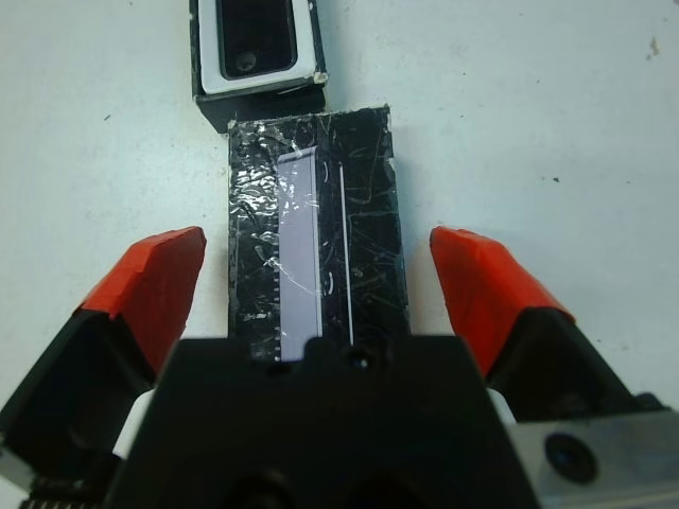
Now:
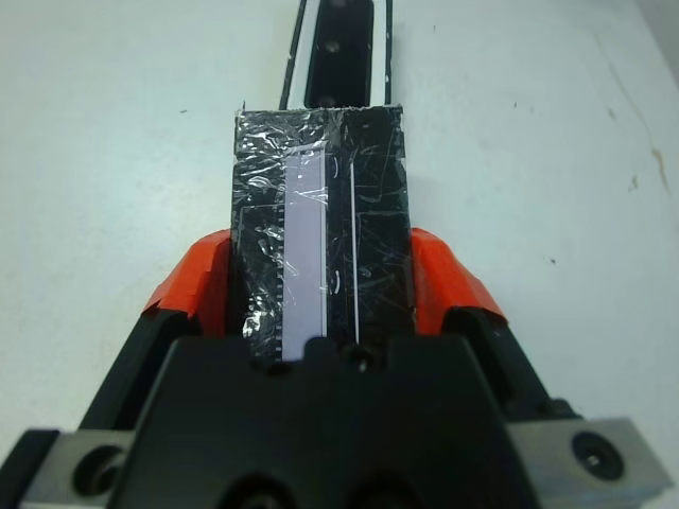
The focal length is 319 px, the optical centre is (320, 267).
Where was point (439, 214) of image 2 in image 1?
[411, 157]
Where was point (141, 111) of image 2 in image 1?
[66, 132]
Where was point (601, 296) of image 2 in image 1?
[620, 207]
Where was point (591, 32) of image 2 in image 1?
out of view
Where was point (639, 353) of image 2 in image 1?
[670, 266]
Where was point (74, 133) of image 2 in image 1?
[14, 177]
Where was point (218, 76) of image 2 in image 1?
[130, 60]
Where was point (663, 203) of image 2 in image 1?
out of view
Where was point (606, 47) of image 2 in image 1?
out of view
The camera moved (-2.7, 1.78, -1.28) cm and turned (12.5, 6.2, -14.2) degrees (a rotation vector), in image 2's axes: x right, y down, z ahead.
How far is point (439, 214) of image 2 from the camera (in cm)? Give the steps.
In image 1: (411, 157)
Lens distortion: small
Corrected for the turn = (411, 157) rotated by (-12.5, -6.2, 14.2) degrees = (386, 251)
Shift in x = 386 − 439 = -53 px
Pixels from centre = 386 − 320 = 66 px
Depth = (focal length × move right − pixels from centre × move ahead) ÷ shift = (319 × (-2.7) − 66 × (-1.28)) ÷ (-53) = (-861.3 − (-84.48)) ÷ (-53) = -776.82 ÷ (-53) = 14.7 cm
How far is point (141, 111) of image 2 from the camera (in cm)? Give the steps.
In image 1: (66, 132)
Lens distortion: small
Corrected for the turn = (66, 132) rotated by (-12.5, -6.2, 14.2) degrees = (65, 139)
Shift in x = 65 − 141 = -76 px
Pixels from centre = 65 − 320 = -255 px
Depth = (focal length × move right − pixels from centre × move ahead) ÷ shift = (319 × (-2.7) − (-255) × (-1.28)) ÷ (-76) = (-861.3 − 326.4) ÷ (-76) = -1187.7 ÷ (-76) = 15.6 cm
